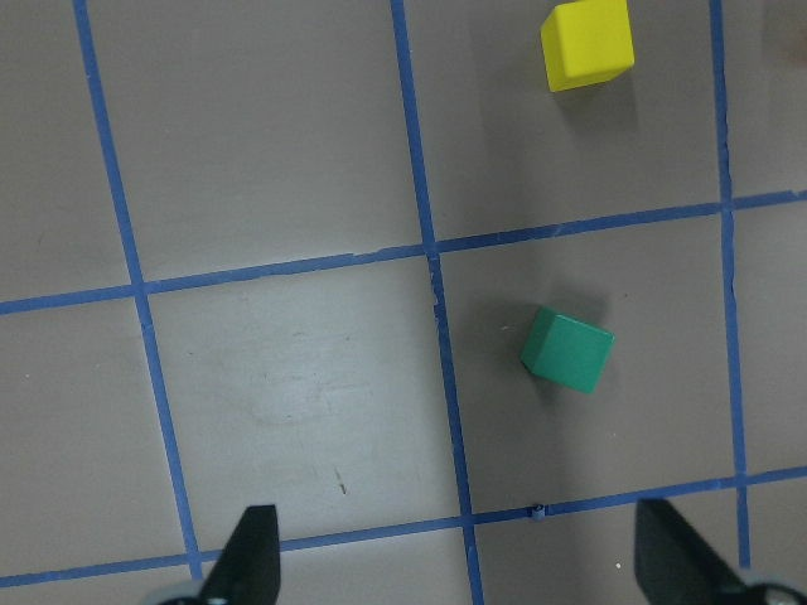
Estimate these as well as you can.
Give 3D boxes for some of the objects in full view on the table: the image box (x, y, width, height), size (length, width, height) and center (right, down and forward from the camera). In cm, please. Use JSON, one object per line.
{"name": "green cube", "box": [521, 308, 93, 85], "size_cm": [5.6, 4.9, 5.2], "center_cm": [12.5, 3.3, 46.6]}

